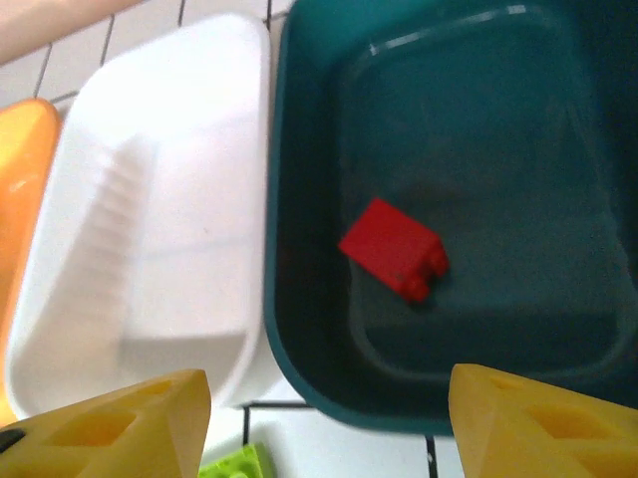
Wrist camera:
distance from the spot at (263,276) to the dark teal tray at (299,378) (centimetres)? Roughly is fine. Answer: 5 centimetres
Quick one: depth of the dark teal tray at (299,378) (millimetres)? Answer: 147 millimetres
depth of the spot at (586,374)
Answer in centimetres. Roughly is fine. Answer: 16 centimetres
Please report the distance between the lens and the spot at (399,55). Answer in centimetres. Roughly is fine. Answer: 26 centimetres
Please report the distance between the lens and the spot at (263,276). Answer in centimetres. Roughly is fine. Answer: 17 centimetres
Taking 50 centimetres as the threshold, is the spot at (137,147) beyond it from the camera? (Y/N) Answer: N
